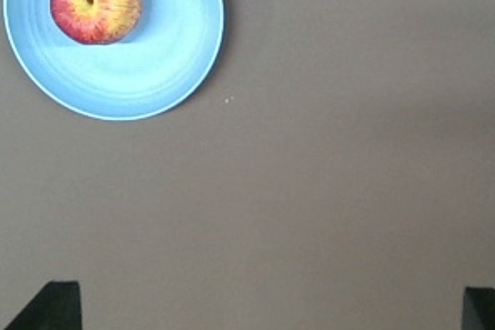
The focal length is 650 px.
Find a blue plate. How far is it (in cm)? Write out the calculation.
Pixel: (135, 77)
Edges: (4, 10), (222, 10)
Size in the image = 222 - 4 = 218 px
Real size: about 19.7 cm
Distance from the camera = focal length * real size / size in the image = 650 * 19.7 / 218 = 58.7 cm
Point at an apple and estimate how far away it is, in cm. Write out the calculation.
Pixel: (95, 2)
Edges: (50, 3), (140, 3)
Size in the image = 140 - 50 = 90 px
Real size: about 7.3 cm
Distance from the camera = focal length * real size / size in the image = 650 * 7.3 / 90 = 52.7 cm
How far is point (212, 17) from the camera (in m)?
0.59
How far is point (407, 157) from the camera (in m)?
0.64
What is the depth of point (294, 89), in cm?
62.3
